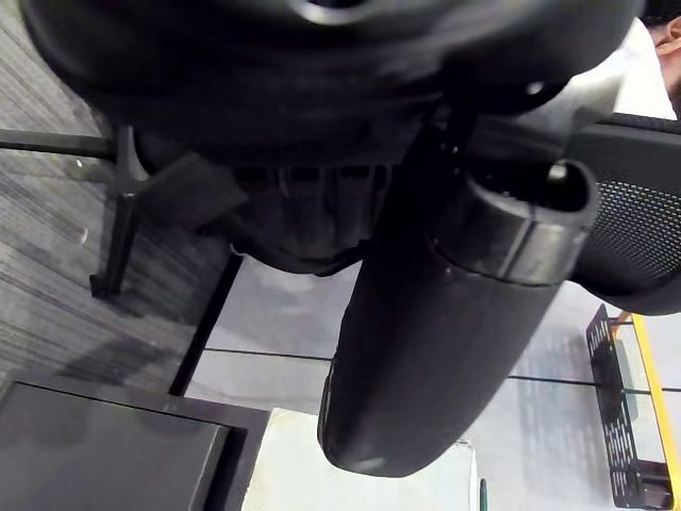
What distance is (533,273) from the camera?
46mm

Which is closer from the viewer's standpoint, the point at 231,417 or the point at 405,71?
the point at 405,71

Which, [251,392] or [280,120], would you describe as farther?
[251,392]

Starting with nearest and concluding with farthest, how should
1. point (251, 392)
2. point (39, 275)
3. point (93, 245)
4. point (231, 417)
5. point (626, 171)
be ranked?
point (626, 171), point (231, 417), point (39, 275), point (93, 245), point (251, 392)

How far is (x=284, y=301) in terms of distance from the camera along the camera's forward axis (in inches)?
38.10

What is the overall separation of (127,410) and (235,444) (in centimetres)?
12.9

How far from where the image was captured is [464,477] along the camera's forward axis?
18.3 centimetres

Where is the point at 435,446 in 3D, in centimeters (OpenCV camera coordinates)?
(1.7, 3.8, 6.9)

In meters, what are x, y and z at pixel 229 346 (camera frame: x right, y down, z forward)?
(-0.369, 0.228, 0.939)

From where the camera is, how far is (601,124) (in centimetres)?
20.4

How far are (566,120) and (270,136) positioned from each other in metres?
0.045

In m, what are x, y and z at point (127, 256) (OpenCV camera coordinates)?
(-0.496, -0.026, 0.699)

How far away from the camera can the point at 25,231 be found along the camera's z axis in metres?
0.579

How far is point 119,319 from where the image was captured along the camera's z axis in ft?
2.450

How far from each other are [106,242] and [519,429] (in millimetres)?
935

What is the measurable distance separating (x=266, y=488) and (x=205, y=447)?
6.5 cm

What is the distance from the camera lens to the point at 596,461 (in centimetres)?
53.3

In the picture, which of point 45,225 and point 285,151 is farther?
point 45,225

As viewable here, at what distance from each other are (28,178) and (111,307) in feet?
0.971

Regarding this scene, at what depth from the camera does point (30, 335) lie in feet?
1.910

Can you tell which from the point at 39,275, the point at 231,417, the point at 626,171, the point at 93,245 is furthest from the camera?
the point at 93,245

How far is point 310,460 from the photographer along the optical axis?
0.710 ft
